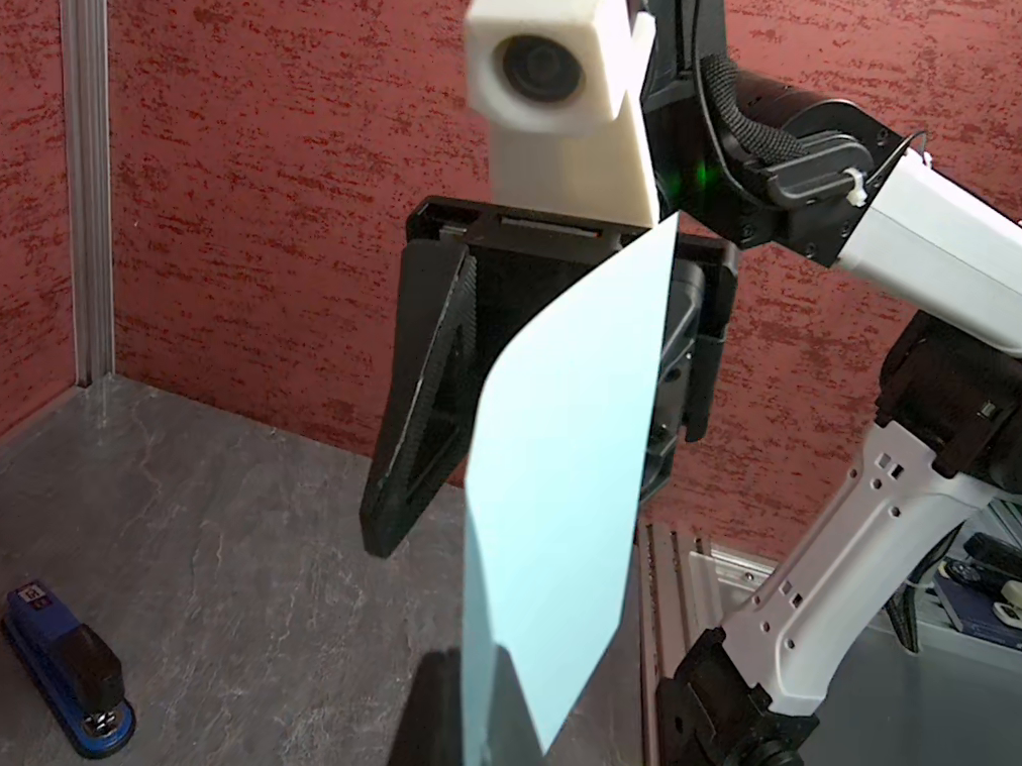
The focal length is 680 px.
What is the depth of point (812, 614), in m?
0.442
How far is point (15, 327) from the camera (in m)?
0.777
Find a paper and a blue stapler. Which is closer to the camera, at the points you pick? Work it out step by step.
Paper: at (563, 420), depth ≈ 10.9 cm
Blue stapler: at (64, 651), depth ≈ 50.9 cm
Comparison: 10.9 < 50.9
Closer to the camera: paper
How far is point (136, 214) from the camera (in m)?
0.839
